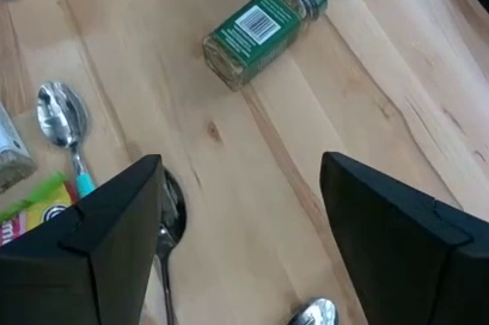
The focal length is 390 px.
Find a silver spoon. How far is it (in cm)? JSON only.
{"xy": [173, 202], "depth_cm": 28.8}
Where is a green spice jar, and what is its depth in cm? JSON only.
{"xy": [248, 41], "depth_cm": 30.4}
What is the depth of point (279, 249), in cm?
29.2
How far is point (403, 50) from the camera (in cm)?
34.4
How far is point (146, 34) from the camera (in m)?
0.358
